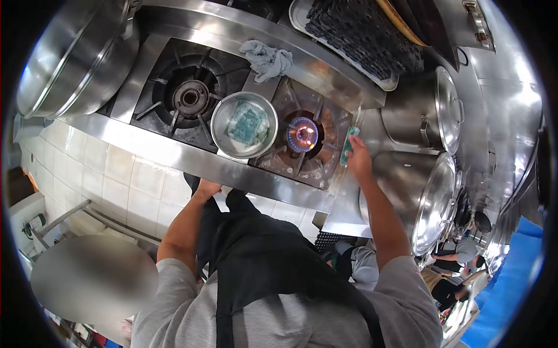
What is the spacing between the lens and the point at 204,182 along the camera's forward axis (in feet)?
1.893

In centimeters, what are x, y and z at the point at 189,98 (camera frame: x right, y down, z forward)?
(-28.2, -22.9, 48.7)

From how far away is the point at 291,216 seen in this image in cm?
143.7

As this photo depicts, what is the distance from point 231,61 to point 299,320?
1.979 feet

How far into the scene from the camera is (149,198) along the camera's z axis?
1.085 m

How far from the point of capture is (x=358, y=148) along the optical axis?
0.546 meters

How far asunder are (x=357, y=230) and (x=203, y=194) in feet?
2.199

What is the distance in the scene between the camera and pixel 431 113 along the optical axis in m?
0.418

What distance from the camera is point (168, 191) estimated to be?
1124 millimetres

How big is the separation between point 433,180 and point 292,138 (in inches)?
19.67

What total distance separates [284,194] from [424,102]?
602 mm

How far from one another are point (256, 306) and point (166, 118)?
497mm

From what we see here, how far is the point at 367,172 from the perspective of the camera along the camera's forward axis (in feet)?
1.672

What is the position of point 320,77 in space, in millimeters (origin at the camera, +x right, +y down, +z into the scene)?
(145, -315, 535)

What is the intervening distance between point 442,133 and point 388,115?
0.890 feet

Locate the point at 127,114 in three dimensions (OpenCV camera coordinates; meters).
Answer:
(-0.456, -0.168, 0.379)

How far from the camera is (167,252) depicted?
0.298m

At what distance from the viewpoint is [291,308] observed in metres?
0.182
